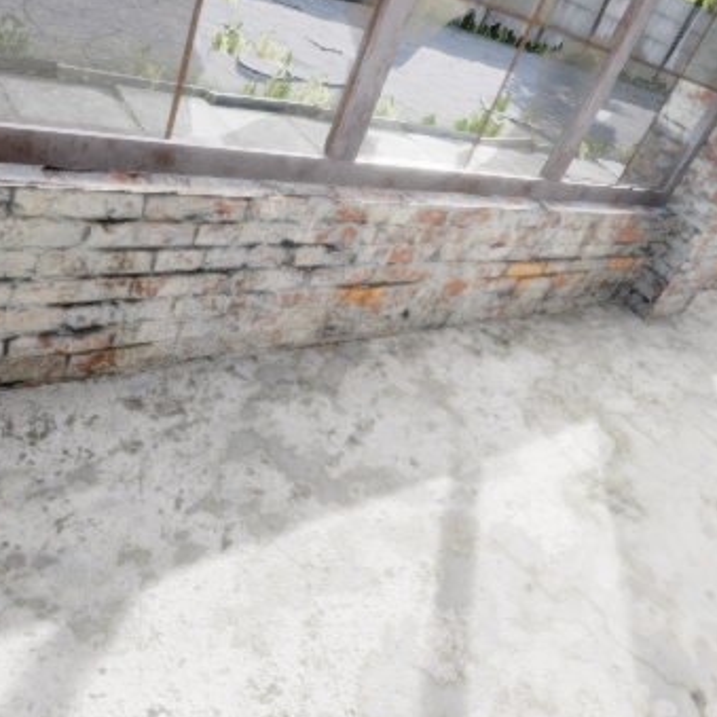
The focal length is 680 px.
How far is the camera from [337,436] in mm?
2517

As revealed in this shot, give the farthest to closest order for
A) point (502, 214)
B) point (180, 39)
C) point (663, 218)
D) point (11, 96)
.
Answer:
point (180, 39), point (11, 96), point (663, 218), point (502, 214)

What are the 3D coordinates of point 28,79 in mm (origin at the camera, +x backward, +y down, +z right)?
(-6644, -2636, -3010)

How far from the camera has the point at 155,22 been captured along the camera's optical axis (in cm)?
931

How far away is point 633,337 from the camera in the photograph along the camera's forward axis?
4.03 m

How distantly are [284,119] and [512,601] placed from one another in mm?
7191

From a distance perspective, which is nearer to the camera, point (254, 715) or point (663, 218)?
point (254, 715)

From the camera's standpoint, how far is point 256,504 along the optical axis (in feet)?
7.17

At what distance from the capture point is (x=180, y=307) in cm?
235

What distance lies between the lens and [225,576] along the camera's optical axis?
197cm

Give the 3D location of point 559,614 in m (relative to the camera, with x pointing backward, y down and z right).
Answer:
(-2.21, 0.82, 0.67)

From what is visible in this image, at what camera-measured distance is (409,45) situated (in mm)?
14593

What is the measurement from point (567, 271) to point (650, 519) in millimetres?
1487

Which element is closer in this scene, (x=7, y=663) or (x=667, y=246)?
(x=7, y=663)

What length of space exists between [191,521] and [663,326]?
344cm

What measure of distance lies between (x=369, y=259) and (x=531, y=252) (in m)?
1.06

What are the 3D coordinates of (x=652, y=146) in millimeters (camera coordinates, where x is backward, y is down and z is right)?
(-4043, -1374, 1909)

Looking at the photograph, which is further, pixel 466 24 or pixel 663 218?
pixel 466 24

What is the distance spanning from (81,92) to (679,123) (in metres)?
5.61

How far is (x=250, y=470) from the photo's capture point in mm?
2277

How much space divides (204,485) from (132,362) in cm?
52

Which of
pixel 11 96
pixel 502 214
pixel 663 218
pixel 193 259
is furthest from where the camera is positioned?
pixel 11 96

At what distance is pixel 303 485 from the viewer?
7.53 feet
